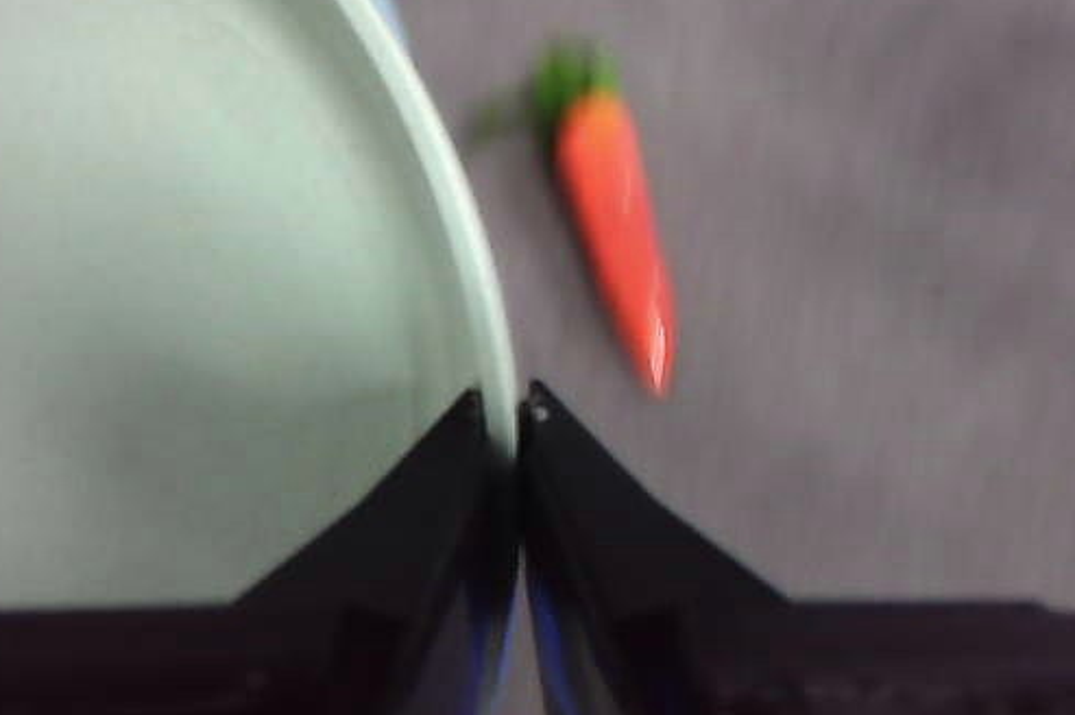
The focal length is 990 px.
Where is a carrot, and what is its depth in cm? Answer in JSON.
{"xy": [581, 105], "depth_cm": 49.3}
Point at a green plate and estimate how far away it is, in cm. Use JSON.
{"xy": [149, 277], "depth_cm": 16.3}
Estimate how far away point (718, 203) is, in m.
0.495
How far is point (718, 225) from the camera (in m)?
0.487
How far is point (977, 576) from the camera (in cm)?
38.7
